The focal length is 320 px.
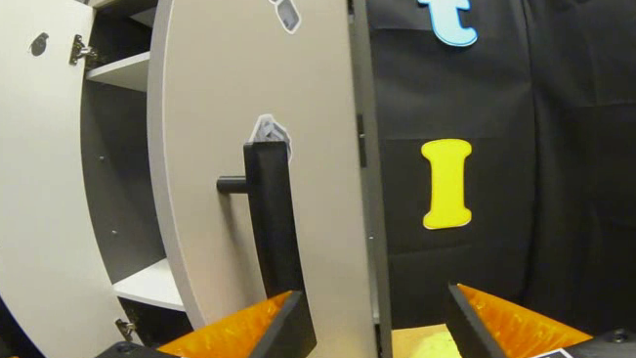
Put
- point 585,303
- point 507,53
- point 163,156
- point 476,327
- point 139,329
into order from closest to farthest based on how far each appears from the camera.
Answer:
point 476,327, point 163,156, point 139,329, point 585,303, point 507,53

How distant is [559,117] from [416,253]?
70.4 centimetres

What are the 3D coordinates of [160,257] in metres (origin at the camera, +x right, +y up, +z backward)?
(-0.384, -0.219, -0.670)

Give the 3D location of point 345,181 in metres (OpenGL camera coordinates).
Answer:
(0.027, -0.003, -0.308)

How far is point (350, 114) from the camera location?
0.328 m

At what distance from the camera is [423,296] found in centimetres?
99.5

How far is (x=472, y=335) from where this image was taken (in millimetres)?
95

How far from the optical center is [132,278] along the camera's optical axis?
0.538 meters

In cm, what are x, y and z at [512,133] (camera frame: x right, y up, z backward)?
(65.1, 16.5, -89.7)

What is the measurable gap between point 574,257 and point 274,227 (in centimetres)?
103.7

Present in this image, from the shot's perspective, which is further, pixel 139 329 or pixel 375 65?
pixel 375 65

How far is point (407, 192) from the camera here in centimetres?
95.3

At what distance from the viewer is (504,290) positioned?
0.971 meters

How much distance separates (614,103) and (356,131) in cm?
80.1

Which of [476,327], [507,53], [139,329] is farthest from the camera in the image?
[507,53]

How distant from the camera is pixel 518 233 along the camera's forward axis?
94.0 cm

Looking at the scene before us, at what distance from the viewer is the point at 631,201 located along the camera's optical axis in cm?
51.1

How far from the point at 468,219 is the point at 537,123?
457 mm

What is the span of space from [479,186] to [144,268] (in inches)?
39.34

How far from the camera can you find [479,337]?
8.8 cm

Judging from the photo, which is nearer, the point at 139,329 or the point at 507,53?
the point at 139,329

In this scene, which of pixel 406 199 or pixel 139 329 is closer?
pixel 139 329

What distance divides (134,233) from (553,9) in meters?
1.432
